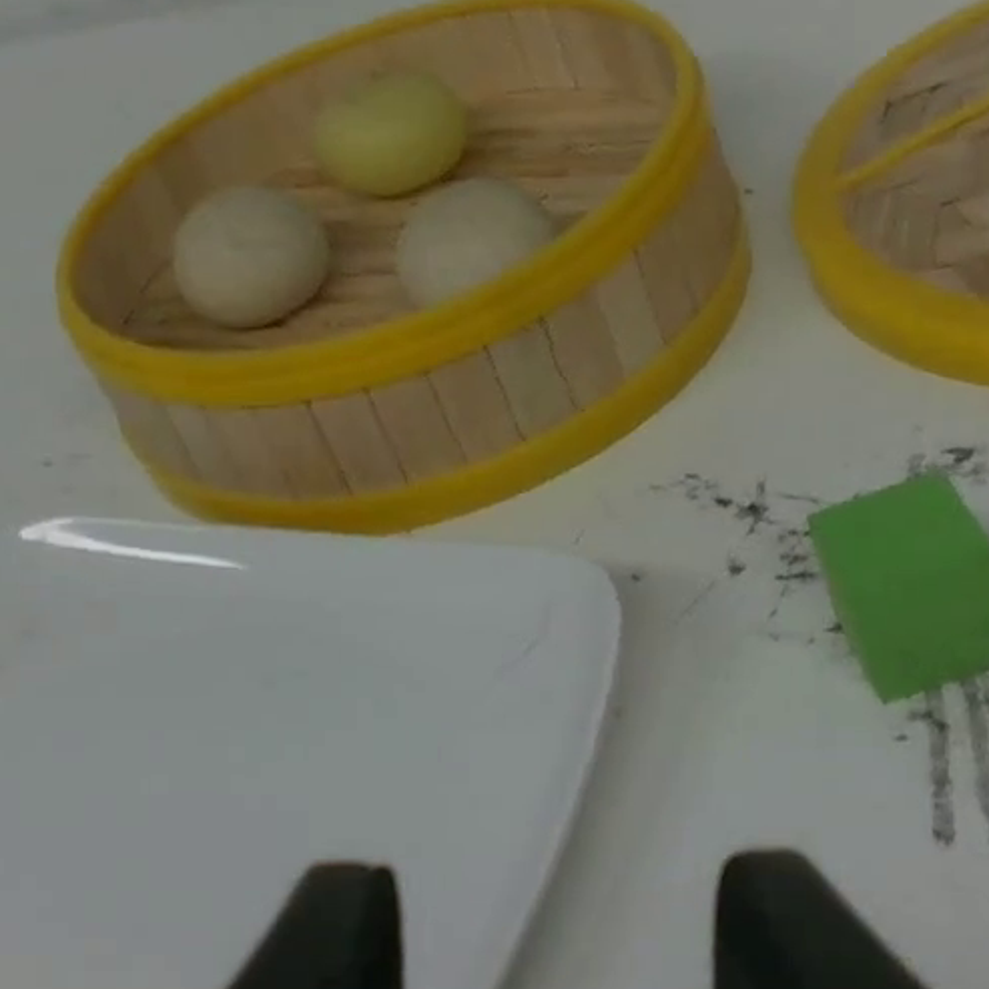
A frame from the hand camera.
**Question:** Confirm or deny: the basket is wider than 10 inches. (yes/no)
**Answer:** No.

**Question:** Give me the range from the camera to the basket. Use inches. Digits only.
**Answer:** 18.5

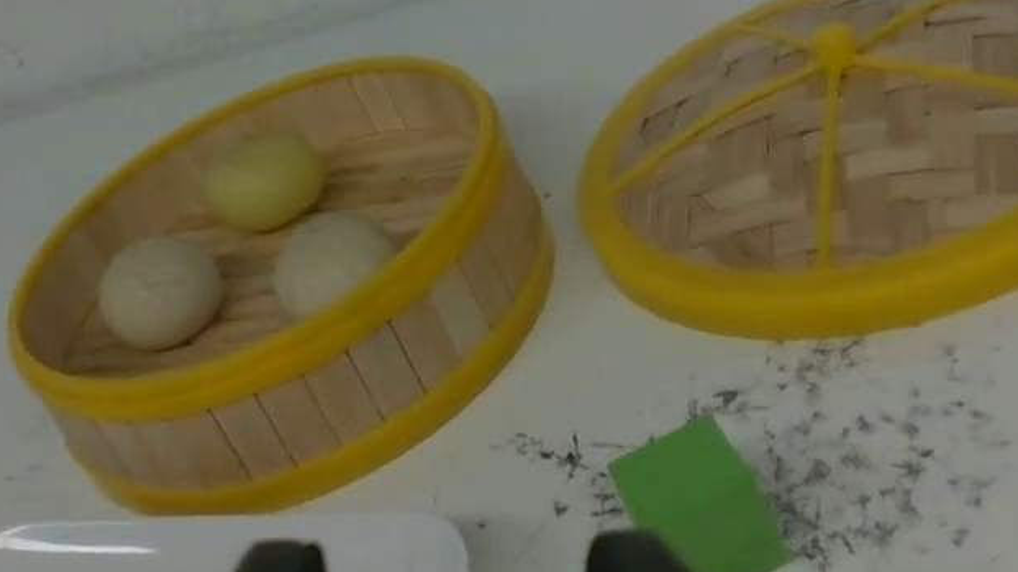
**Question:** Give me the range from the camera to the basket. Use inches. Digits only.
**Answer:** 19.1

